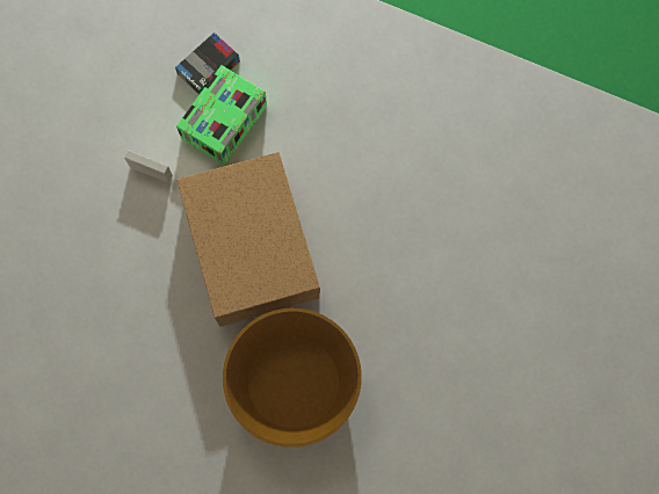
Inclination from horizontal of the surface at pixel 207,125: 0 degrees
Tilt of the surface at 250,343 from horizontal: 72 degrees
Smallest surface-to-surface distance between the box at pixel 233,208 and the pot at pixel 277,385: 0.5 in
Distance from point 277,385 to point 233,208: 8.7 in
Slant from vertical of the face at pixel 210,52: 90 degrees
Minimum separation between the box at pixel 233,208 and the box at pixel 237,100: 1.0 in
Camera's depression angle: 75 degrees
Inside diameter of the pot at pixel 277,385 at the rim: 5.9 in
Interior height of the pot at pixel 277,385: 2.7 in
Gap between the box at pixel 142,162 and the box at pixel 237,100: 1.9 in
